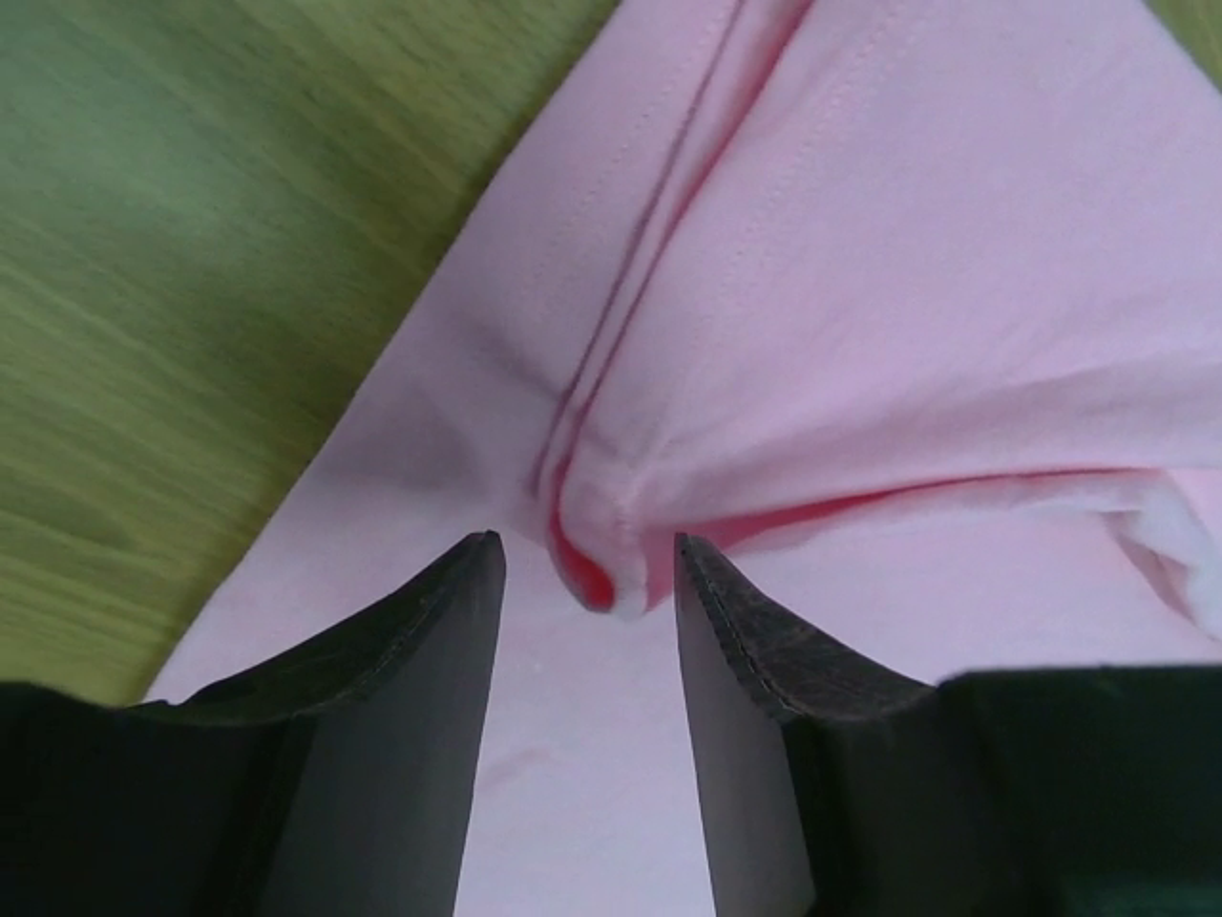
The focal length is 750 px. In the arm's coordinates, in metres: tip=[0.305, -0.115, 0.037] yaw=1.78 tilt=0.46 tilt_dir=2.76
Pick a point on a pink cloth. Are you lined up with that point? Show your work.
Pink cloth: at (611, 545)
Going straight down, the gripper lands at: (569, 508)
Offset right in the picture ≈ 0.008 m
Offset up in the picture ≈ -0.009 m
Picture right, in the arm's axes = (cos(yaw), sin(yaw)) = (cos(1.78), sin(1.78)) = (-0.208, 0.978)
Picture up, in the arm's axes = (-sin(yaw), cos(yaw)) = (-0.978, -0.208)
Move = offset right · picture right + offset up · picture up = 0.008 · (-0.208, 0.978) + (-0.009) · (-0.978, -0.208) = (0.007, 0.010) m
Goal = tip + move = (0.305, -0.115) + (0.007, 0.010) = (0.312, -0.105) m
Length of the move = √(0.007² + 0.010²) = 0.012 m
Lined up (within 0.02 m)? 0.012 < 0.02, so yes
